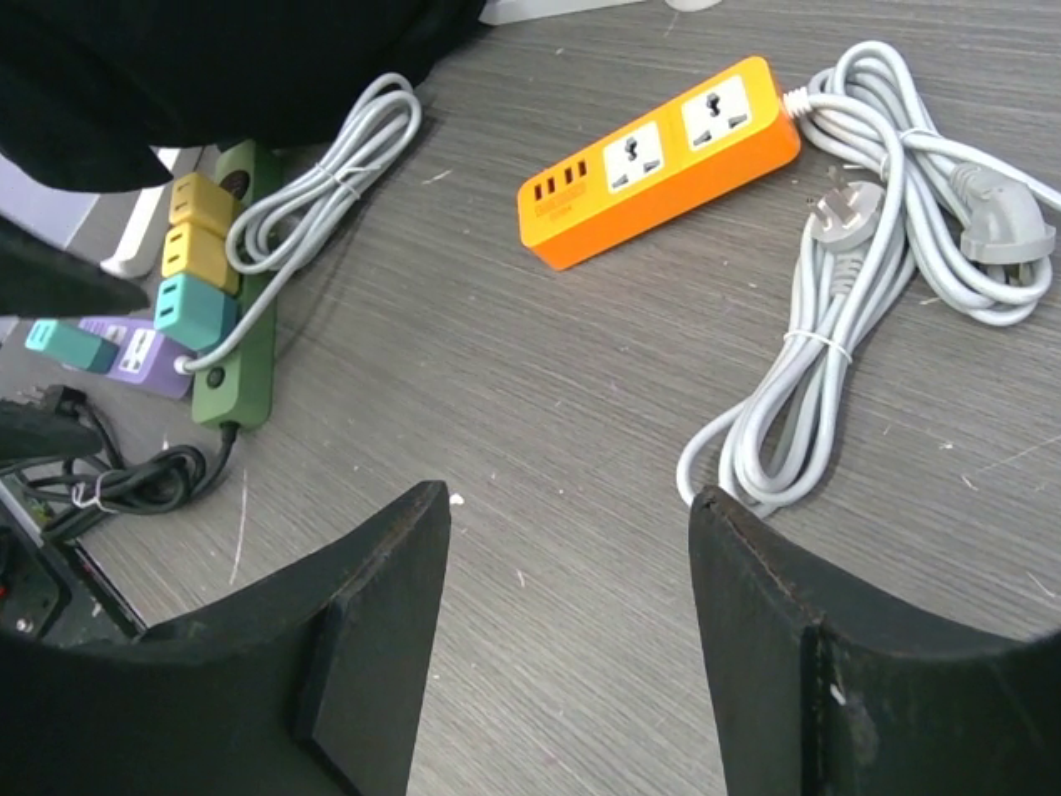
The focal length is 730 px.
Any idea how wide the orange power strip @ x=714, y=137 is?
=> approx. 56 mm
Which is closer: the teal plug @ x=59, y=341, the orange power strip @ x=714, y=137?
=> the orange power strip
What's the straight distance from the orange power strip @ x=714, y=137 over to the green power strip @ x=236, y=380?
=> approx. 350 mm
